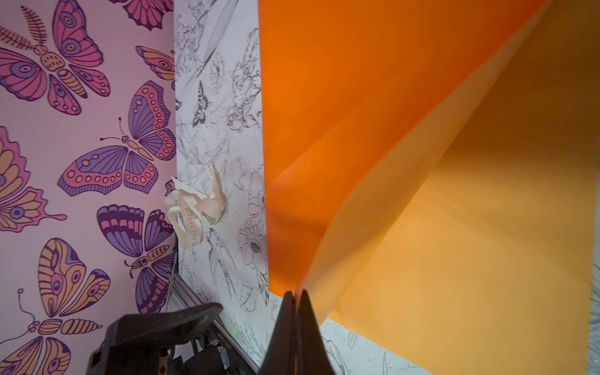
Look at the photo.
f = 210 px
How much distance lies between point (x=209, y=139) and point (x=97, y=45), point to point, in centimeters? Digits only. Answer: 33.1
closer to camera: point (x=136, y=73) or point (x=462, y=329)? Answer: point (x=462, y=329)
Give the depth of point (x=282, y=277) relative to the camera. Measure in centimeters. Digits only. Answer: 28.5
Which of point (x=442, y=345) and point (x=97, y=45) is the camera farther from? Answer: point (x=97, y=45)
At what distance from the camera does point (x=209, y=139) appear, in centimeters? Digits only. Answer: 40.5
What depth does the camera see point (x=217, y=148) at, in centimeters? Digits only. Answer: 38.9
